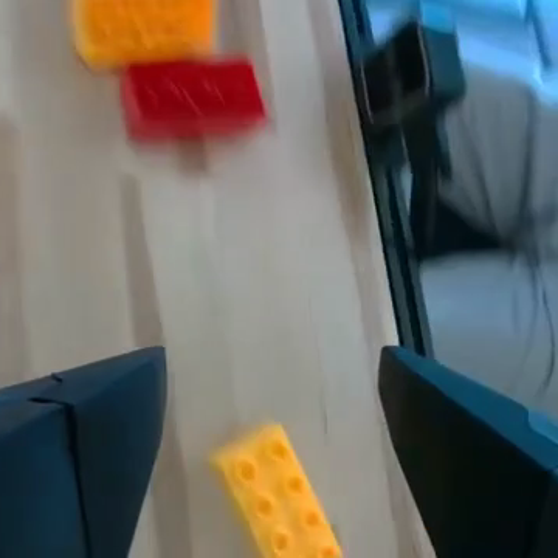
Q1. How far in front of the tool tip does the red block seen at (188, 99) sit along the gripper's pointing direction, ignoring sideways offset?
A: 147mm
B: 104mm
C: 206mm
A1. A

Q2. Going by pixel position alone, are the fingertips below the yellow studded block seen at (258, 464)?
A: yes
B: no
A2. B

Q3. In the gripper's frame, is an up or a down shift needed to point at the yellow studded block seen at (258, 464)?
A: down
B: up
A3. A

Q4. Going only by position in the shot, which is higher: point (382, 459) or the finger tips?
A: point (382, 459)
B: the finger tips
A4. B

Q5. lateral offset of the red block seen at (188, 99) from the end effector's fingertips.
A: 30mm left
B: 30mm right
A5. A

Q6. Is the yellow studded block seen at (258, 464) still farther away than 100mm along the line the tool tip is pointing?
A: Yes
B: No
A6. B

